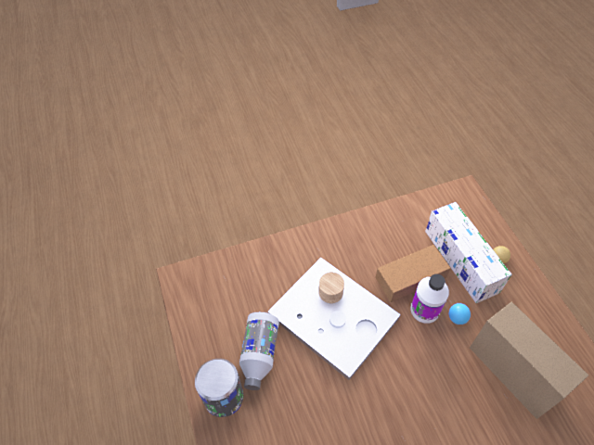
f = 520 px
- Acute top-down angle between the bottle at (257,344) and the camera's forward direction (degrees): 8
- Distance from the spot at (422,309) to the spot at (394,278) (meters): 0.090
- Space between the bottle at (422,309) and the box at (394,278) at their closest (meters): 0.015
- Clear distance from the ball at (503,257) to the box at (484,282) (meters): 0.028
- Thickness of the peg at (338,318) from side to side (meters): 0.033
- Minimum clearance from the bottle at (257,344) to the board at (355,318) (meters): 0.006
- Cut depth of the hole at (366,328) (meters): 0.010
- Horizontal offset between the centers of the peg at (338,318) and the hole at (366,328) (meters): 0.060
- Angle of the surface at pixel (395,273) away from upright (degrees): 90
